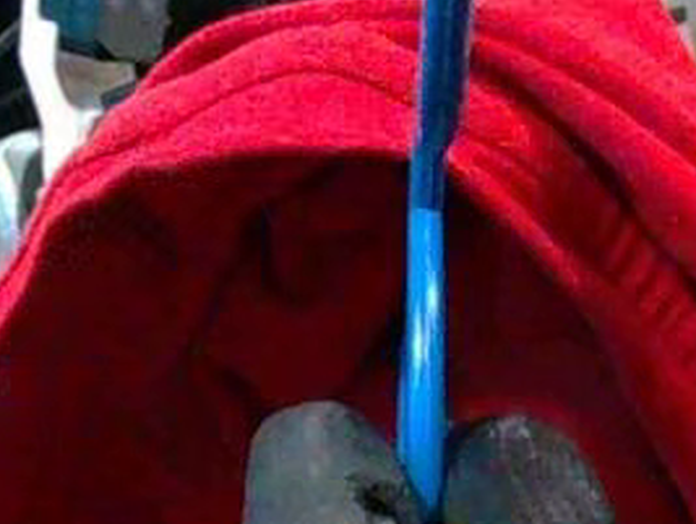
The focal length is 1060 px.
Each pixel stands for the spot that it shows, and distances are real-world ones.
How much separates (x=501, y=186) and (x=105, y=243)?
0.172ft

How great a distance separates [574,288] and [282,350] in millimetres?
47

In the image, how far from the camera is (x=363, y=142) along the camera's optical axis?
12.4 centimetres

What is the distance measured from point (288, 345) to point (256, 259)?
0.046 ft

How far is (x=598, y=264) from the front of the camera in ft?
0.428

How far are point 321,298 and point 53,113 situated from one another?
21.3cm

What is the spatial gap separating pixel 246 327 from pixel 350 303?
1.6 cm

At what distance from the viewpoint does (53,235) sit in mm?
137

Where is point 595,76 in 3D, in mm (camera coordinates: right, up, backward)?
(32, 23, -140)

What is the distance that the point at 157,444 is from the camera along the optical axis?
0.535ft

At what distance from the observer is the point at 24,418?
5.92 inches

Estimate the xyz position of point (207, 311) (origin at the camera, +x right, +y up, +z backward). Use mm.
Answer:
(-21, -7, -152)

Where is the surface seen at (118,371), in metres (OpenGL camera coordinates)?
(-0.034, -0.016, -0.153)

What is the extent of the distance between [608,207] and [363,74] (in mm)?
34

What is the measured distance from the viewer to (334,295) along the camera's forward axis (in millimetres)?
151

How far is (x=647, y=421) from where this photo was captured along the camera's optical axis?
0.438ft

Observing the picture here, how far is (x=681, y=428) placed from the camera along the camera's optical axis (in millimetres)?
132

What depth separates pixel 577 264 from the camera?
13.0cm
